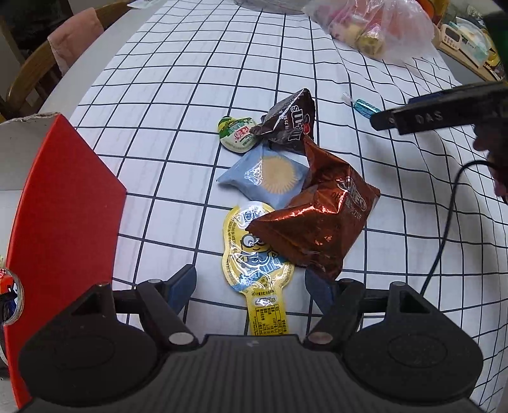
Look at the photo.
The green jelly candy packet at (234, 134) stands 0.7 inches high.
